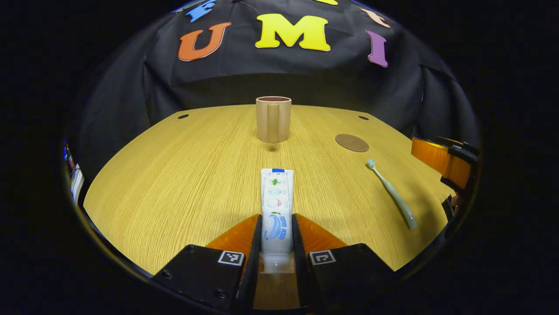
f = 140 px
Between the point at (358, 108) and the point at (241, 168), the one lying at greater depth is the point at (358, 108).
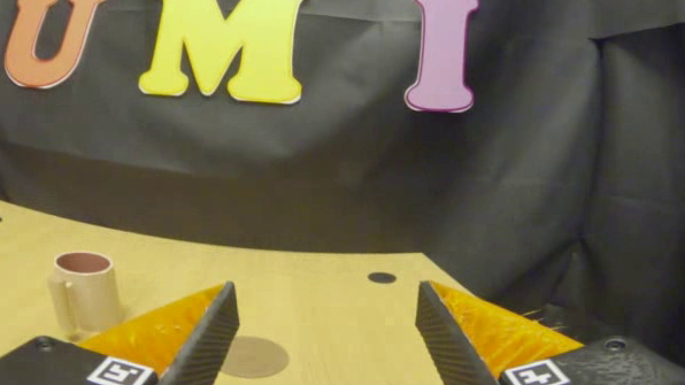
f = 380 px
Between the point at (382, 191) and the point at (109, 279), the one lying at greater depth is the point at (382, 191).
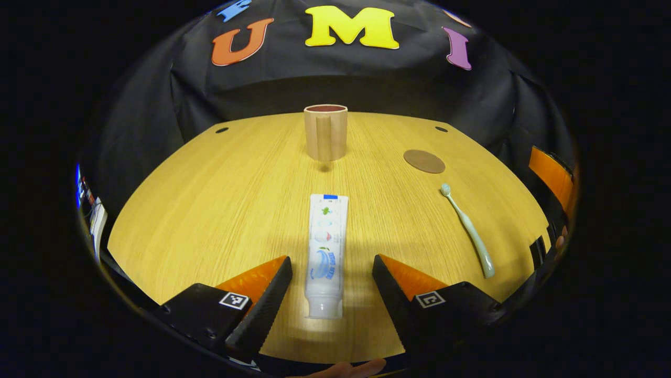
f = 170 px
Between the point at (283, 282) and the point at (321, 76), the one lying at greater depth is the point at (321, 76).
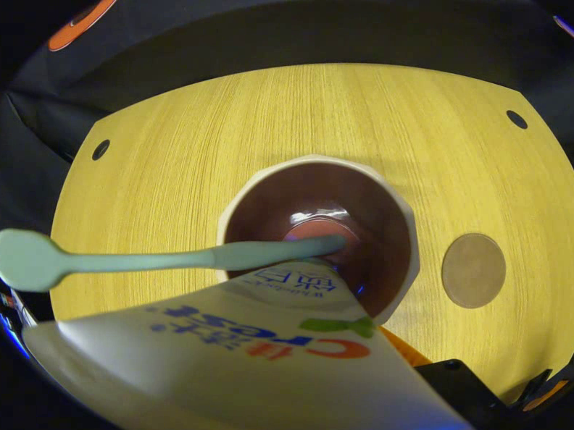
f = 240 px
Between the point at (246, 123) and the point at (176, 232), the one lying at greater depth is the point at (246, 123).
